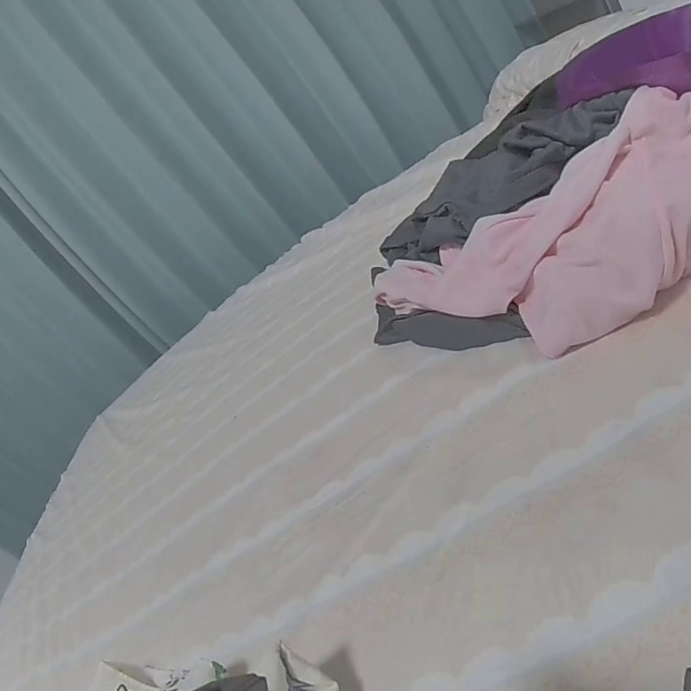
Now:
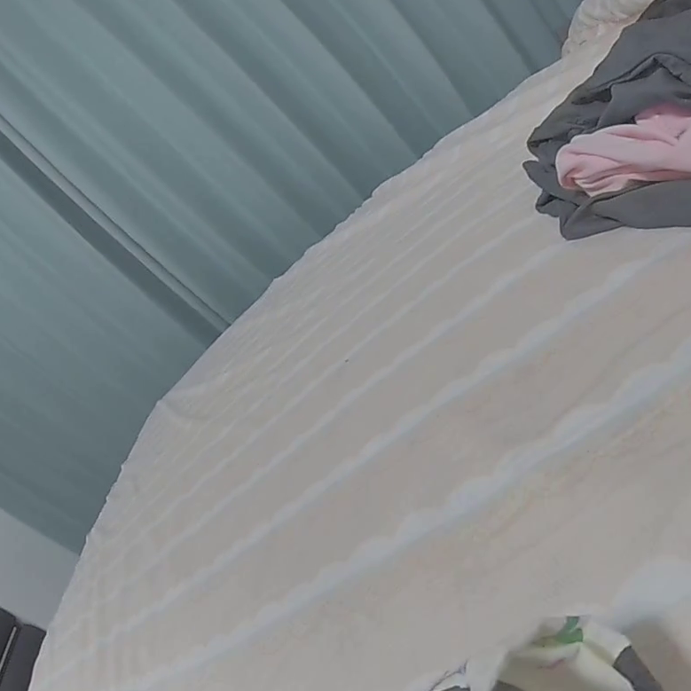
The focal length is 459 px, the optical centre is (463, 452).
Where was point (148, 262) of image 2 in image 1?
[96, 283]
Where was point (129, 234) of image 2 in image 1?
[79, 255]
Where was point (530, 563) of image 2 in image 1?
[282, 574]
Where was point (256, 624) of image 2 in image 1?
[150, 608]
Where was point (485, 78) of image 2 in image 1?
[417, 130]
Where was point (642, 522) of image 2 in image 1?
[331, 555]
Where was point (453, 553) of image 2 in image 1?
[253, 565]
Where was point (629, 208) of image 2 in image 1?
[412, 328]
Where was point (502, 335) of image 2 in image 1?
[316, 420]
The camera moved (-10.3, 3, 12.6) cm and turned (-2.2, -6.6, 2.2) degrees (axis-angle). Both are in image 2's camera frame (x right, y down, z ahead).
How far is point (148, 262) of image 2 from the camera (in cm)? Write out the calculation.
In image 1: (96, 283)
Lens distortion: too large to triangulate
Estimated depth: about 120.1 cm
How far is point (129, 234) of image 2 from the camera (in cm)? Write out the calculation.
In image 1: (79, 255)
Lens distortion: too large to triangulate
Estimated depth: about 113.7 cm
